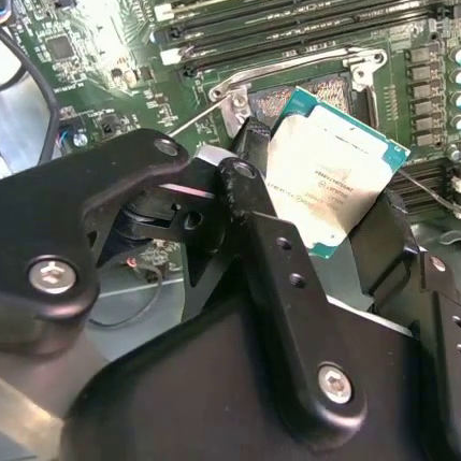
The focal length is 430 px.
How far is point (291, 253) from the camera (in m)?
0.088
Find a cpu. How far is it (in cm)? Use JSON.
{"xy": [329, 181], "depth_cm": 14.8}
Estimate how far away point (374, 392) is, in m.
0.075
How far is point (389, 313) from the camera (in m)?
0.117
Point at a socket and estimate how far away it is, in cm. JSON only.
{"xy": [332, 91], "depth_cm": 24.7}
